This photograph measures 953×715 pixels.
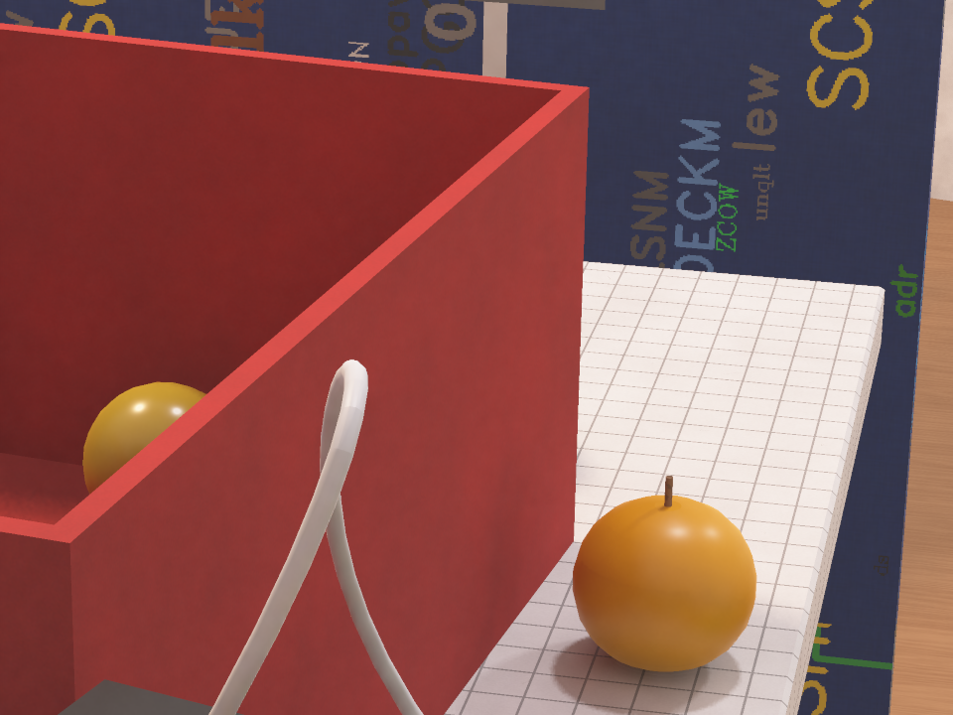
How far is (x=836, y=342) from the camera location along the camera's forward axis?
125.9 centimetres

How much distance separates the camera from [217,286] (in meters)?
1.065

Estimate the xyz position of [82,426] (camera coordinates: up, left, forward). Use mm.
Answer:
(-26, 148, 1104)

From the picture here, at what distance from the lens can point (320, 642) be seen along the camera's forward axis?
2.665 ft

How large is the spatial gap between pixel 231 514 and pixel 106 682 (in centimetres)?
11.1

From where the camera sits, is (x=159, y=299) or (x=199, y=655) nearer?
(x=199, y=655)

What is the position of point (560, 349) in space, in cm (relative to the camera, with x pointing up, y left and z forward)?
(0.3, -2.9, 100.9)

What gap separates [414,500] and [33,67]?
0.274 metres

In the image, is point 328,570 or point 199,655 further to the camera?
point 328,570

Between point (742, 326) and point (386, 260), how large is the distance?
0.469 metres

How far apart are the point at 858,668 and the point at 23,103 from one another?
68.8 cm

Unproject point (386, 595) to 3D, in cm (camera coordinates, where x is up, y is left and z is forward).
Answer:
(-7.0, 2.6, 86.3)

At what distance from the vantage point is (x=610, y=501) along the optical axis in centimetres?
109.5

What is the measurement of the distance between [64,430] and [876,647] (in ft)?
2.007

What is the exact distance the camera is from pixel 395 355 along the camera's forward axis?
2.761ft

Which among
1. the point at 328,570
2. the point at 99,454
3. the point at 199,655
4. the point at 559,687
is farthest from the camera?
the point at 99,454

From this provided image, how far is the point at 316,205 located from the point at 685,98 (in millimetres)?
486

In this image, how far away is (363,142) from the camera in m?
1.026

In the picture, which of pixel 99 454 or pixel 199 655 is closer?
pixel 199 655

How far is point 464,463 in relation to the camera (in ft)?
3.017

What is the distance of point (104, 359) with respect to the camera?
1091mm

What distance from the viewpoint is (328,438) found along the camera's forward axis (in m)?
0.638

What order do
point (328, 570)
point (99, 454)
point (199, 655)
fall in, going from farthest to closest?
point (99, 454), point (328, 570), point (199, 655)
